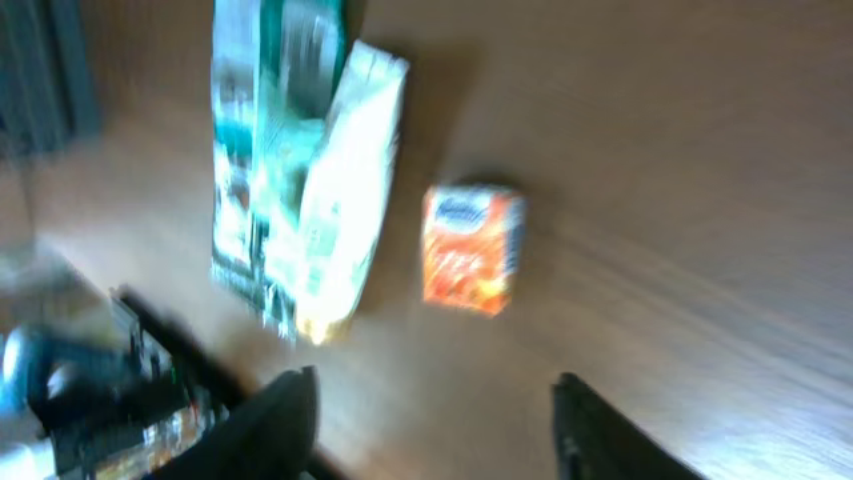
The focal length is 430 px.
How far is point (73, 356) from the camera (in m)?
0.517
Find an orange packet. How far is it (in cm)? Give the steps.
Location: (472, 232)
Edge pixels: (468, 308), (475, 186)
Size in the image = √((475 - 468)² + (308 - 186)²) = 122 px
True size ≈ 7.7 cm
Distance = focal length · true size / size in the image = 430 · 7.7 / 122 = 27.1 cm
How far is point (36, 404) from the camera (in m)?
0.434
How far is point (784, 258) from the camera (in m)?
0.200
